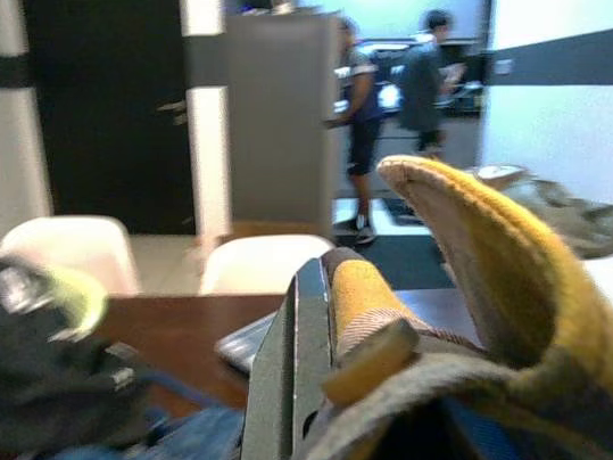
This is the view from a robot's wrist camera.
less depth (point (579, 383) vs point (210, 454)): point (579, 383)
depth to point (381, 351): 68mm
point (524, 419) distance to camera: 62mm
